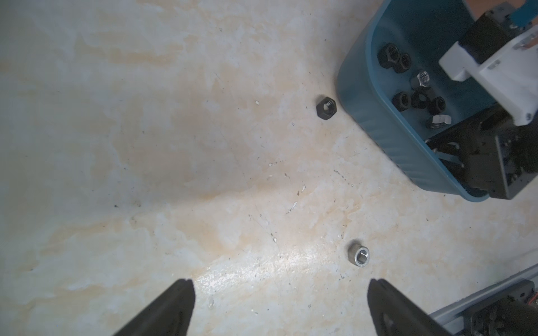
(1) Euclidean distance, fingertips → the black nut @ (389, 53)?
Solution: Around 29.6 cm
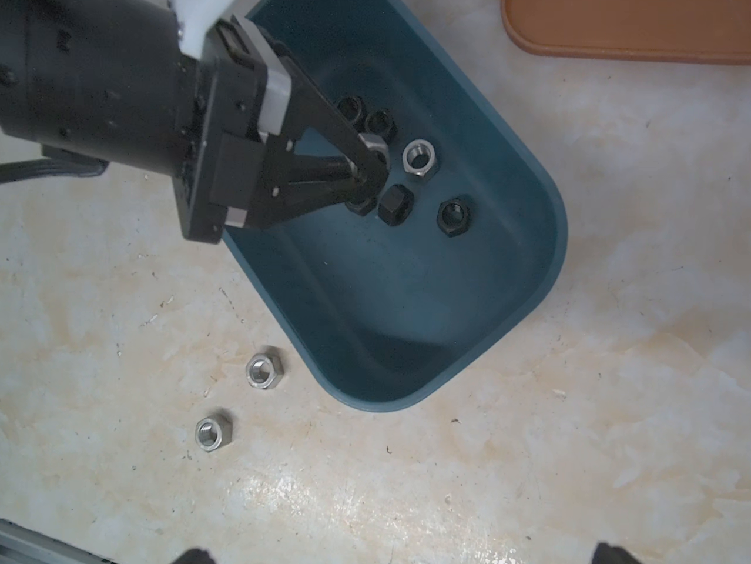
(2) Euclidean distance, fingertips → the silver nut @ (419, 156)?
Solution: Around 24.8 cm
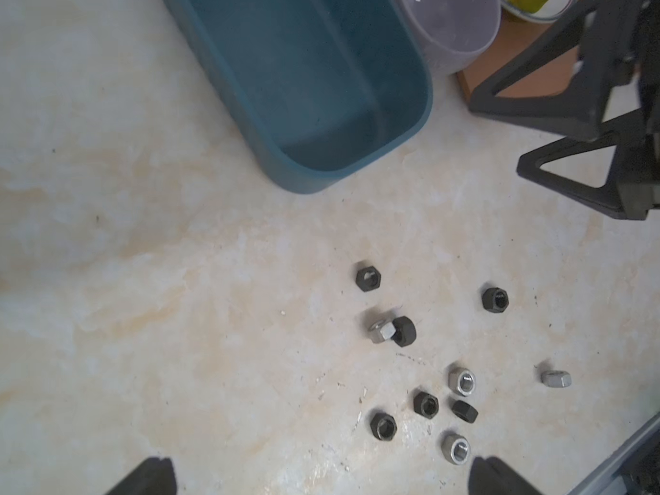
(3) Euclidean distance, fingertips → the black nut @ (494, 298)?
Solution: Around 31.1 cm
